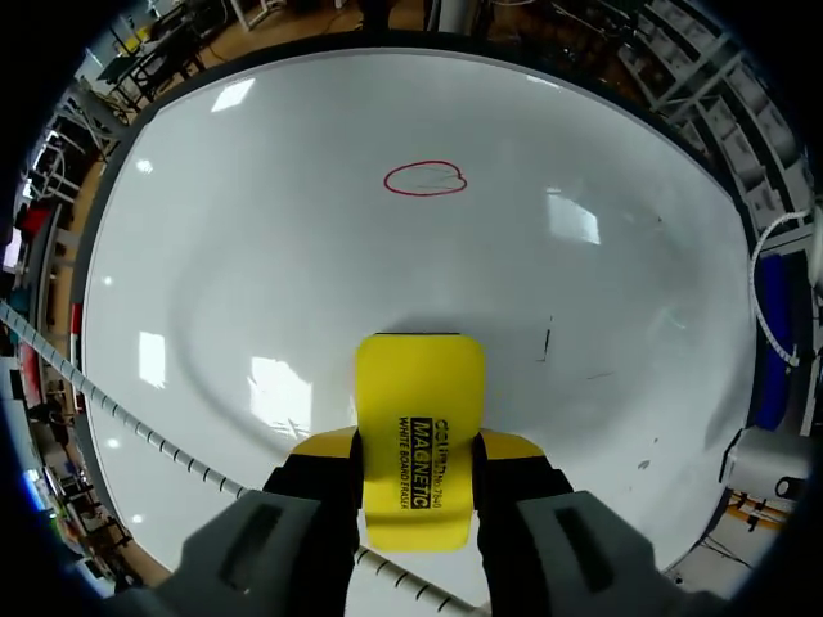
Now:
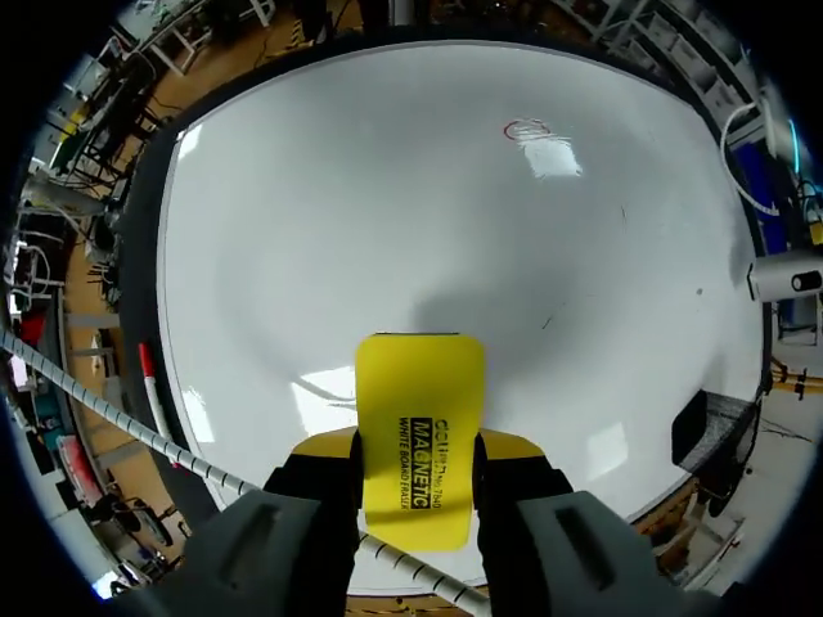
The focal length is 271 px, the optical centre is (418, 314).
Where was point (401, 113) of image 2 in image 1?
[275, 143]
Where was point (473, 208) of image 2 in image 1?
[279, 292]
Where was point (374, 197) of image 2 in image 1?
[203, 250]
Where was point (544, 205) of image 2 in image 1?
[383, 308]
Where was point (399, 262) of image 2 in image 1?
[198, 332]
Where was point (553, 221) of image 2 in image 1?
hidden
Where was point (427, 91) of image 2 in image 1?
[322, 114]
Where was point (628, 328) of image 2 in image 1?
hidden
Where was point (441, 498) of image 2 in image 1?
moved
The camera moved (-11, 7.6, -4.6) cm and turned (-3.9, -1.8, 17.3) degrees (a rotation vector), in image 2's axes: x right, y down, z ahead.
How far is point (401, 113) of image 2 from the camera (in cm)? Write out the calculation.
Same point in image 1: (275, 143)
Lens distortion: too large to triangulate
Depth by eye ≈ 18.0 cm
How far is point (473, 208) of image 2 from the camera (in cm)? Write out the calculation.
Same point in image 1: (279, 292)
Lens distortion: too large to triangulate
Depth by eye ≈ 17.8 cm
